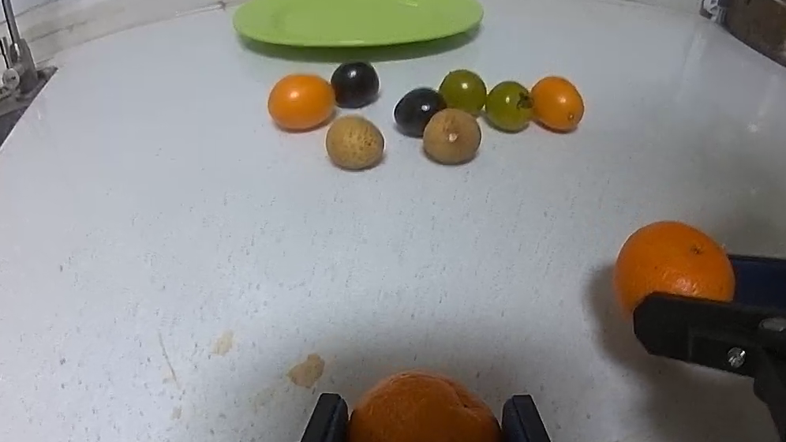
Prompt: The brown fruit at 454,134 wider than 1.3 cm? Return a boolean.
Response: True

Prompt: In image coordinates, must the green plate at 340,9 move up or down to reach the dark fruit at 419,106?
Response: down

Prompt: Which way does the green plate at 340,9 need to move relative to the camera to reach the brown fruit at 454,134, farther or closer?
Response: closer

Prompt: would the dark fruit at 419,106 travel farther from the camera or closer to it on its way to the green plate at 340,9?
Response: farther

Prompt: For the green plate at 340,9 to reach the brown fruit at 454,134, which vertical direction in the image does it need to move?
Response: down

